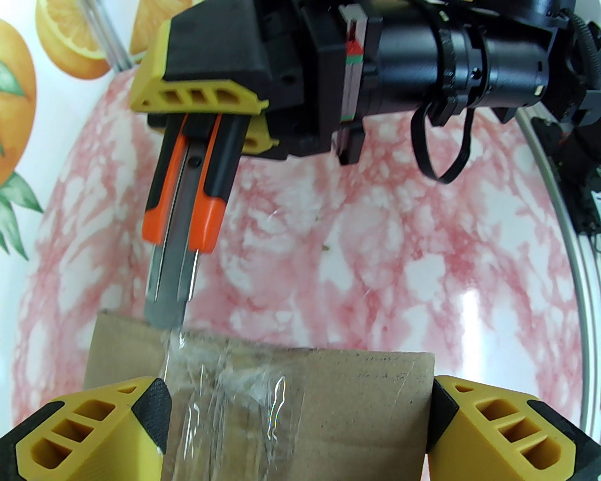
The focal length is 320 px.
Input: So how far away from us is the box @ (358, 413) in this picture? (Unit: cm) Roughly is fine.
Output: 8
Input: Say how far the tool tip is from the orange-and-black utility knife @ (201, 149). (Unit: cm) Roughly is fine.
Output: 9
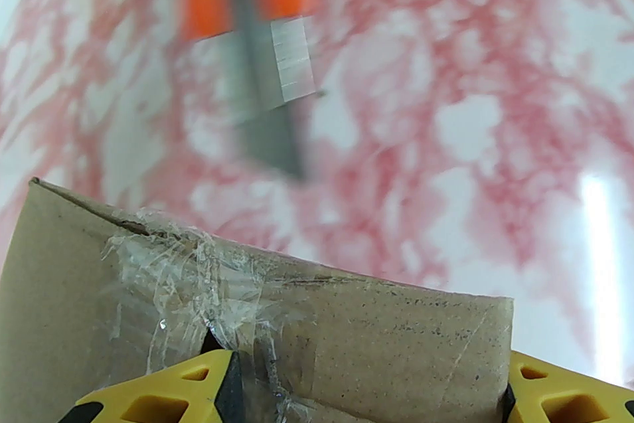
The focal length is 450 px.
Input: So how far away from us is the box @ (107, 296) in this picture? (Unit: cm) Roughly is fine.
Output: 9
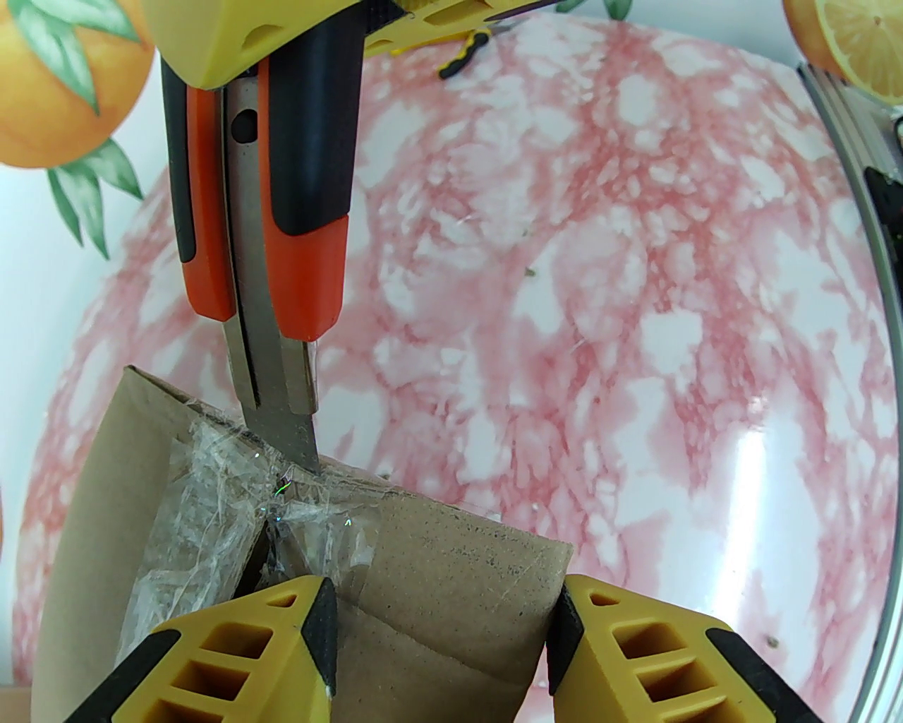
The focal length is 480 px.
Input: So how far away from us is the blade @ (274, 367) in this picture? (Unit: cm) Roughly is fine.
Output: 8
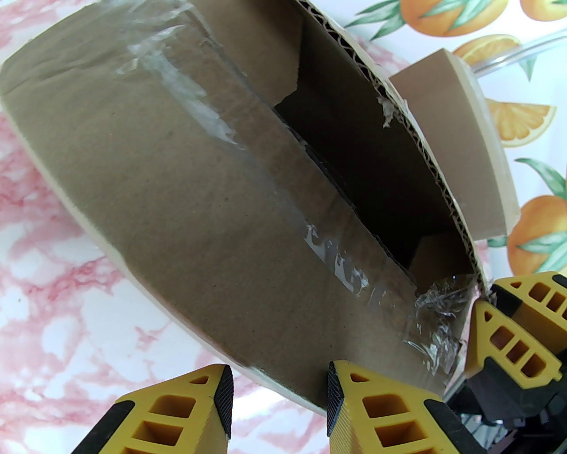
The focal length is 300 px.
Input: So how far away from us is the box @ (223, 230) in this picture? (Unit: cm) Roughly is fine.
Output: 8
